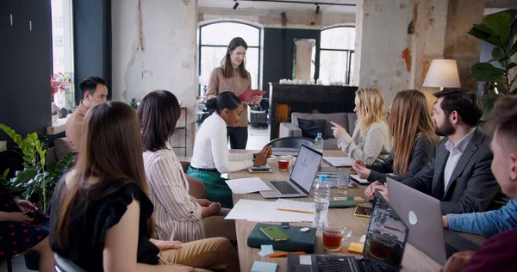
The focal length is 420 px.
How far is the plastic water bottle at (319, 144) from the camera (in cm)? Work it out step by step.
Endpoints: (320, 132), (319, 152)
Actual span ≈ 16.9 cm
Span in pixels = √((320 − 319)² + (152 − 132)²) = 20 px
Distance = focal length × actual span / span in pixels = 420 × 16.9 / 20 = 354.9 cm
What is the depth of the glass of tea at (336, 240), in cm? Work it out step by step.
Endpoints: (322, 235), (351, 235)
Actual span ≈ 11.0 cm
Span in pixels = 351 − 322 = 29 px
Distance = focal length × actual span / span in pixels = 420 × 11.0 / 29 = 159.3 cm
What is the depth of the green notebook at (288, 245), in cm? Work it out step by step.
Endpoints: (248, 235), (316, 240)
Actual span ≈ 25.6 cm
Span in pixels = √((316 − 248)² + (240 − 235)²) = 68 px
Distance = focal length × actual span / span in pixels = 420 × 25.6 / 68 = 158.1 cm
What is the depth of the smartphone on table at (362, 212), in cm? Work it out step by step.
Endpoints: (354, 210), (371, 212)
Actual span ≈ 8.3 cm
Span in pixels = √((371 − 354)² + (212 − 210)²) = 17 px
Distance = focal length × actual span / span in pixels = 420 × 8.3 / 17 = 205.1 cm
